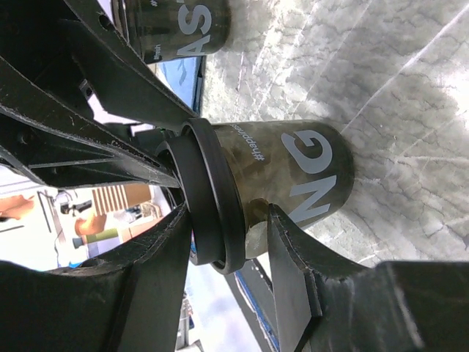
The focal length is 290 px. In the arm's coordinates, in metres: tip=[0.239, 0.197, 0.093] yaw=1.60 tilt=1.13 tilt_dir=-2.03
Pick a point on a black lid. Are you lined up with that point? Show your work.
Black lid: at (212, 198)
Spot straight below the gripper: (348, 177)
Offset right in the picture ≈ 0.010 m, after correcting for the viewing angle (in raw pixels, the point is left of the landing spot)
Offset up in the picture ≈ 0.016 m, after correcting for the viewing angle (in raw pixels, the point is below the landing spot)
Picture right, in the arm's axes = (cos(yaw), sin(yaw)) = (cos(1.60), sin(1.60)) = (-0.029, 1.000)
Picture up, in the arm's axes = (-sin(yaw), cos(yaw)) = (-1.000, -0.029)
Move = offset right × picture right + offset up × picture up = 0.010 × (-0.029, 1.000) + 0.016 × (-1.000, -0.029) = (-0.016, 0.010) m
Goal = tip + move = (0.239, 0.197) + (-0.016, 0.010) = (0.223, 0.207) m
Length of the move = √((-0.016)² + 0.010²) = 0.019 m
Lined up (within 0.02 m)? 0.019 < 0.02, so yes
